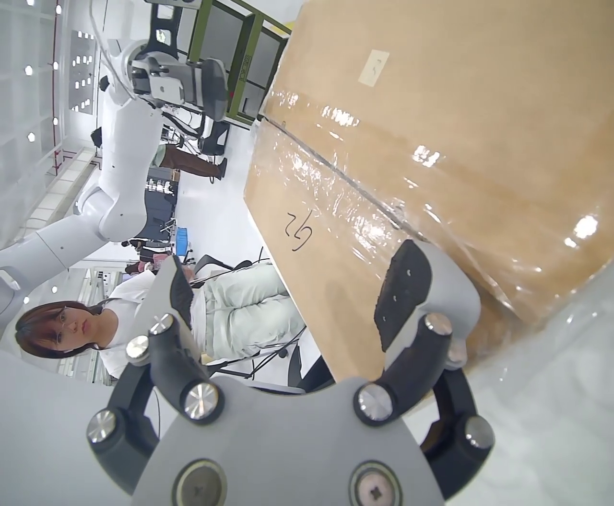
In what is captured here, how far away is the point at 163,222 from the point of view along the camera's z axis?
16.205 ft

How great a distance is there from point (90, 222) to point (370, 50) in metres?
0.534

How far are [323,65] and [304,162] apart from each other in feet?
0.261

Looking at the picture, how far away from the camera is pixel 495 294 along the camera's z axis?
0.084 m

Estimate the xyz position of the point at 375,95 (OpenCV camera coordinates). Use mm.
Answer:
(47, -91, 135)

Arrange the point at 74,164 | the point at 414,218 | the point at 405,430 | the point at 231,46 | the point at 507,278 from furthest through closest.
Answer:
the point at 74,164 > the point at 231,46 > the point at 414,218 > the point at 507,278 > the point at 405,430

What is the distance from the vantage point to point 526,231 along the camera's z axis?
7.4cm

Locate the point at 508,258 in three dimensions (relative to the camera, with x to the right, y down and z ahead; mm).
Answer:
(78, 6, 79)

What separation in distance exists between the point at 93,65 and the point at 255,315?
7.150 metres

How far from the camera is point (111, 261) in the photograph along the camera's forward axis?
5112mm

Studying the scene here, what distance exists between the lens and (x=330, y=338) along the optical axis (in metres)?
0.164

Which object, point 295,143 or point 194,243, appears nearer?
point 295,143

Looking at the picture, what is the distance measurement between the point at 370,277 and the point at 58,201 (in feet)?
24.139

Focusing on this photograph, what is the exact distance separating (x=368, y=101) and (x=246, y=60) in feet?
5.649

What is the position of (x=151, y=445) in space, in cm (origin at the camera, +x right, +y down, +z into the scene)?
(-4.2, 5.8, 6.0)

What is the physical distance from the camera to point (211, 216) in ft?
11.257

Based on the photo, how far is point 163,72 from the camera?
0.248m

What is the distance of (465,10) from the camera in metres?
0.093

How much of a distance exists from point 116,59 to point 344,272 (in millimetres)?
429

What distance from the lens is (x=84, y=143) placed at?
5.183 metres

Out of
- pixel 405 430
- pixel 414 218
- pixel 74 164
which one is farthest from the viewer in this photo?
pixel 74 164

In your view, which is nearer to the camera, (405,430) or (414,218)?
(405,430)

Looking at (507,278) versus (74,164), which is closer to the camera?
(507,278)
